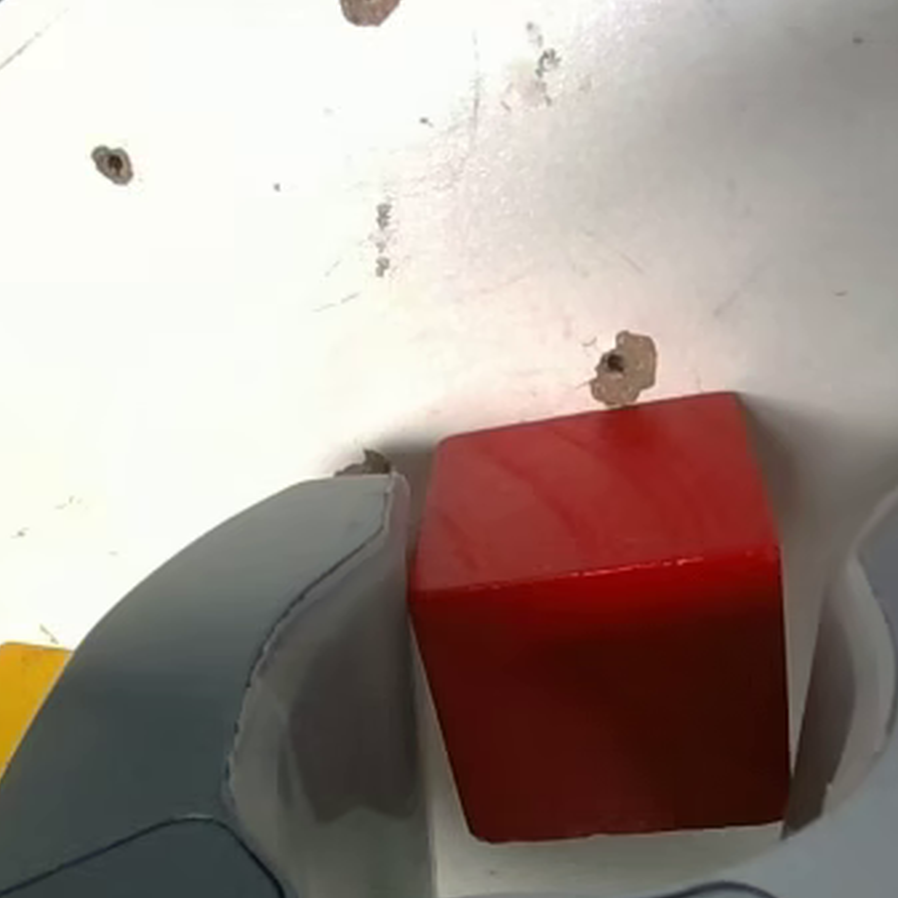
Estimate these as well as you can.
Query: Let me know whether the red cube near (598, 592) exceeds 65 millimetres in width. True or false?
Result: False
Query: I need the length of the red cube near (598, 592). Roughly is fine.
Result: 53 millimetres
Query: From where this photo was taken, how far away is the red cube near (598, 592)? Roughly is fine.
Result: 107 millimetres
